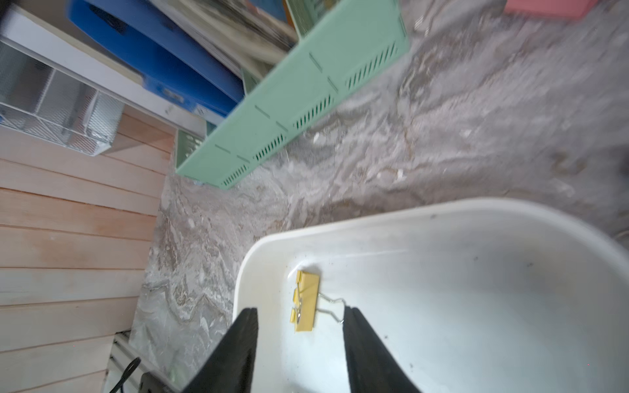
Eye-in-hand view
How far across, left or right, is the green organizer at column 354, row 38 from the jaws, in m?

right 0.050 m

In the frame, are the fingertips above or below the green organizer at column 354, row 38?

below

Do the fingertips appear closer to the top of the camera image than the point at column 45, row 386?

yes

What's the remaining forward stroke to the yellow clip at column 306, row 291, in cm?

9.7 cm

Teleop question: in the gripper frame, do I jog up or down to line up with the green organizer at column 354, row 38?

up

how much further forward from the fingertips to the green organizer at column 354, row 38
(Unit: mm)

193 mm

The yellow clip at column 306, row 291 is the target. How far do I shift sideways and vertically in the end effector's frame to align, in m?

right 0.003 m, down 0.095 m

